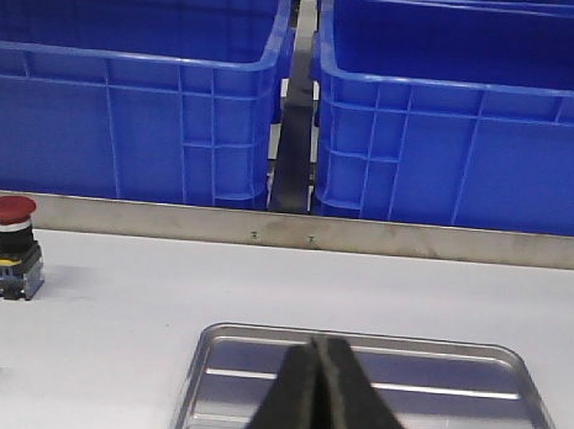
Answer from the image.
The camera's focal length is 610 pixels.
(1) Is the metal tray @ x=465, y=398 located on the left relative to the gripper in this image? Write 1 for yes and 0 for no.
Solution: 0
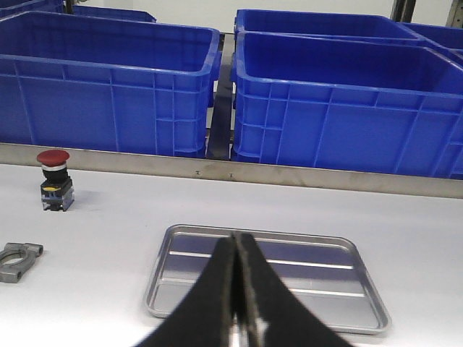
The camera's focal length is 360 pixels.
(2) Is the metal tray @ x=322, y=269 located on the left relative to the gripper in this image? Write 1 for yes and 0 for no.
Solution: 0
